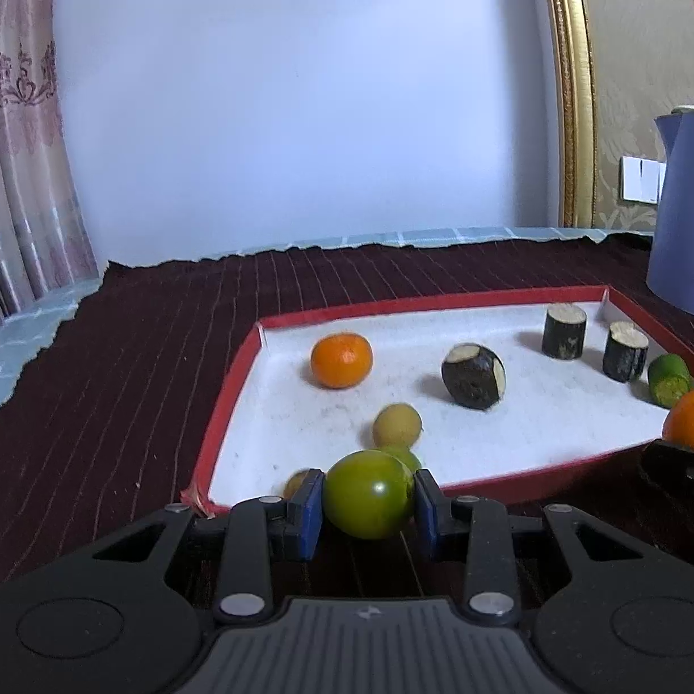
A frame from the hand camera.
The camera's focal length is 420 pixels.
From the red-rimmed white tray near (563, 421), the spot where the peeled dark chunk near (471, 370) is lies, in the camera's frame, 6.1 cm to the left, 3.2 cm up and 0.3 cm forward.
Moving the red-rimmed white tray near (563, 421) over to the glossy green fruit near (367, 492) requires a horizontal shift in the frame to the left.
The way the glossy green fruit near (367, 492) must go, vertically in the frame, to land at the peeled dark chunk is up.
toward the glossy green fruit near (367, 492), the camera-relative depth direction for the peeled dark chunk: closer
